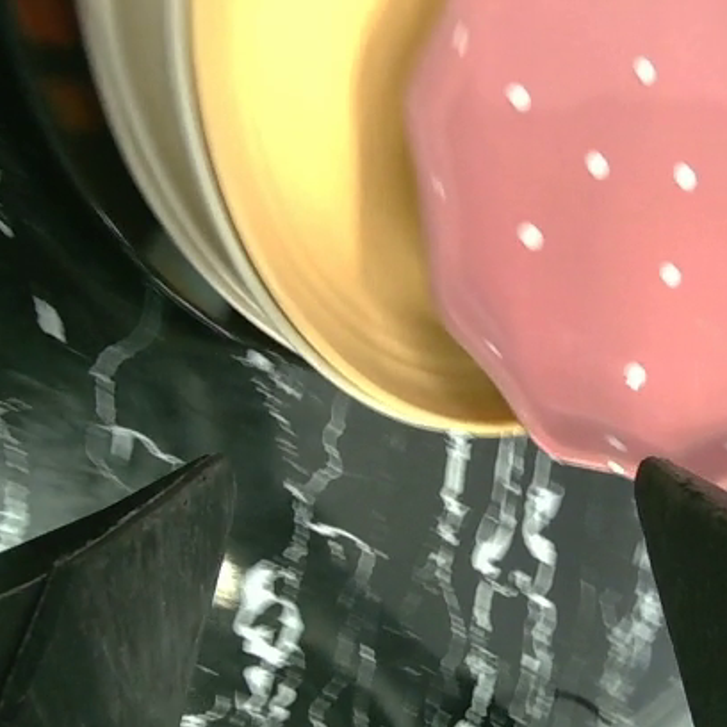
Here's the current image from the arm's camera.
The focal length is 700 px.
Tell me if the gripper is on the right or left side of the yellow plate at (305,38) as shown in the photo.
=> Right
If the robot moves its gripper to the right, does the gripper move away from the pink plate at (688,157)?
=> Nope
